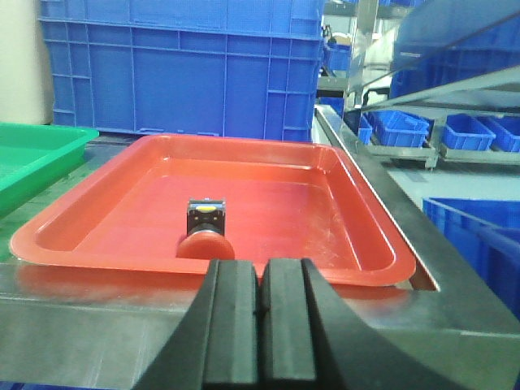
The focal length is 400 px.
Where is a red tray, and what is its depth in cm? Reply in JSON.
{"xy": [268, 204], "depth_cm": 41.8}
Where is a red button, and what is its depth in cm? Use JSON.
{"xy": [207, 235], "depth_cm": 26.8}
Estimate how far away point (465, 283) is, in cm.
24.7
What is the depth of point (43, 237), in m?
0.272
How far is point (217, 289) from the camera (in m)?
0.095
